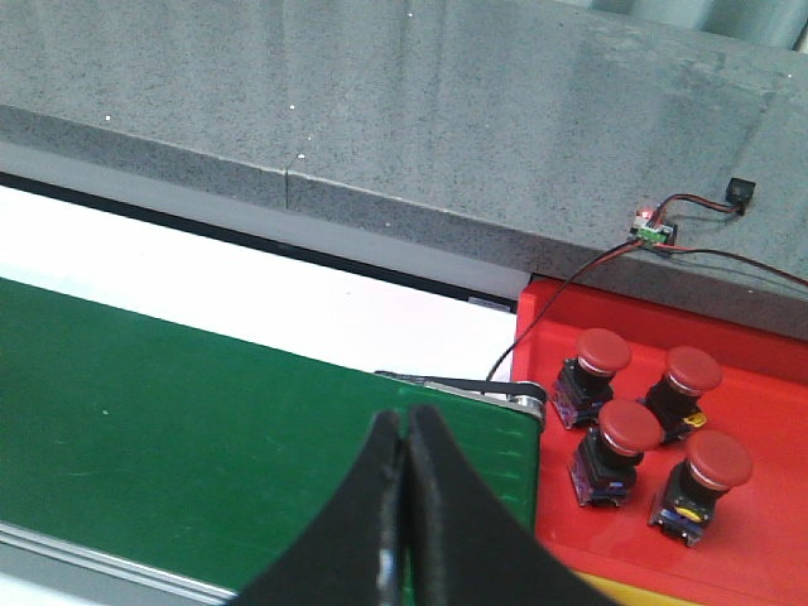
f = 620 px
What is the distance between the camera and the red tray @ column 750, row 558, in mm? approximately 408 mm
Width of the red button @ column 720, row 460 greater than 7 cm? nope
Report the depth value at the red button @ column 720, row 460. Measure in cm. approximately 37.0 cm
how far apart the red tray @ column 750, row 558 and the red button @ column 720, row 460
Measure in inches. approximately 3.6 in
